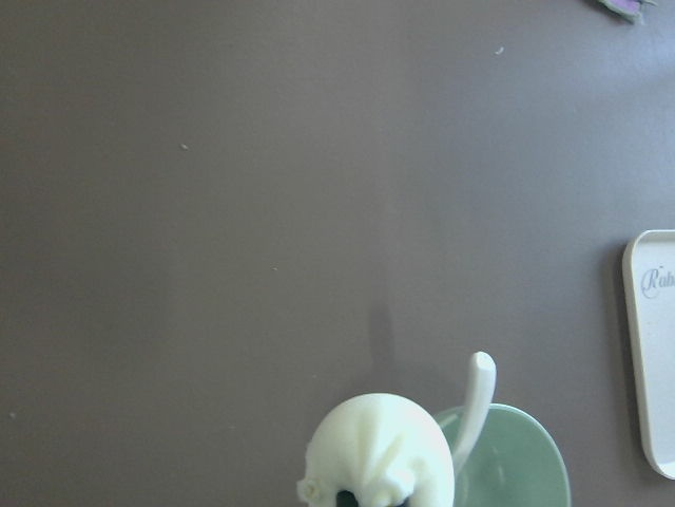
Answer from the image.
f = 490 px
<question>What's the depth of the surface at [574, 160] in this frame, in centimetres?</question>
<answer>44.7 cm</answer>
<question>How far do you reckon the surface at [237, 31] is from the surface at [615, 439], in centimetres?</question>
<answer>44.9 cm</answer>
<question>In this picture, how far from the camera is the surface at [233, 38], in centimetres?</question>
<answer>32.2 cm</answer>
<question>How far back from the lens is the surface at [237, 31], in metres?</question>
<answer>0.324 m</answer>
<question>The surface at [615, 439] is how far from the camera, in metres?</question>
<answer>0.428 m</answer>
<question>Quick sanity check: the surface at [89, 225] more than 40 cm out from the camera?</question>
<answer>No</answer>
